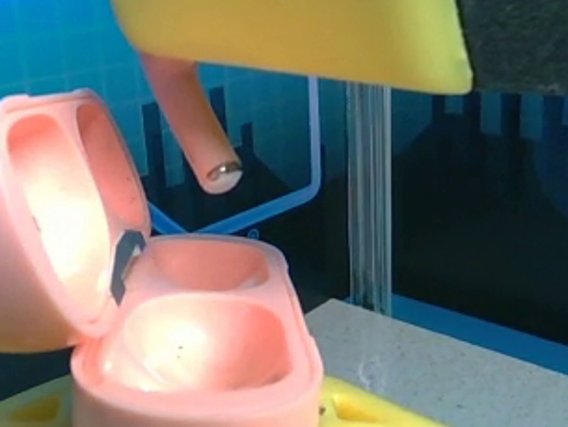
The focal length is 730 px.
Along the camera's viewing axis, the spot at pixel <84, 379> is 6 cm out.
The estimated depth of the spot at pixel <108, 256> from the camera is 7 cm.
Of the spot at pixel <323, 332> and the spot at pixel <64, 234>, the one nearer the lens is the spot at pixel <64, 234>.
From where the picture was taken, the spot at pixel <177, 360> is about 7 cm away.
